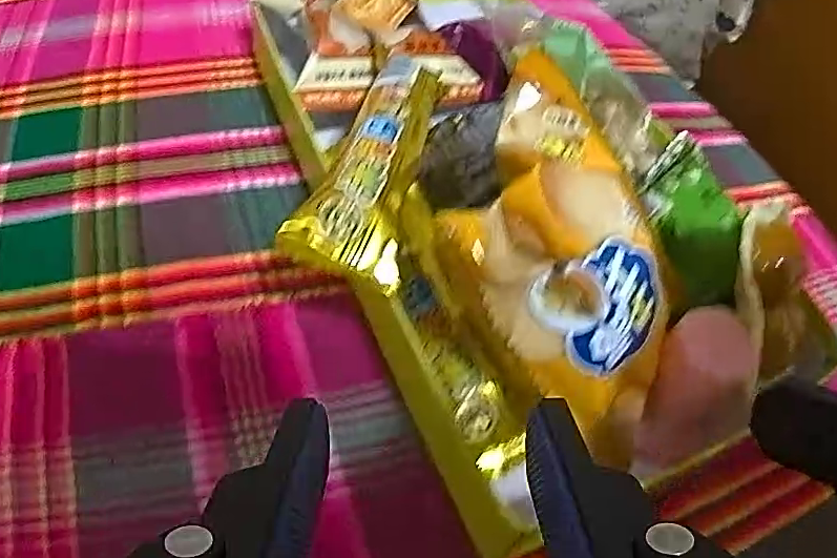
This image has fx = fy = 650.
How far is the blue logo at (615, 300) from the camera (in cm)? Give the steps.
Real size ≈ 3.6 cm
Opposite edges: (605, 375), (624, 241)
Size in pixels = sqrt((624 - 605)^2 + (375 - 241)^2) = 135 px
Depth = focal length * real size / size in pixels = 650 * 3.6 / 135 = 17.3 cm
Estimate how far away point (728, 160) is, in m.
0.332
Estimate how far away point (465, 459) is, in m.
0.160
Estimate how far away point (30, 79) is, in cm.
28.4
